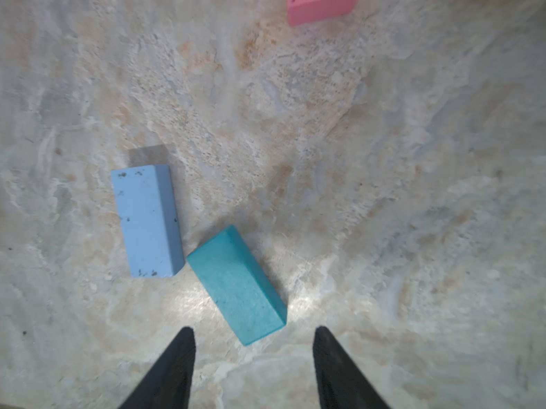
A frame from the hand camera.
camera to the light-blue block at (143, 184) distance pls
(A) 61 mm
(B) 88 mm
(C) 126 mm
C
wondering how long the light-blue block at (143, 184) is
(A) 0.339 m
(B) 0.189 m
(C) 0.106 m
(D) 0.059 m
D
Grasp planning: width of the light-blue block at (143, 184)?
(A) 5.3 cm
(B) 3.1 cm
B
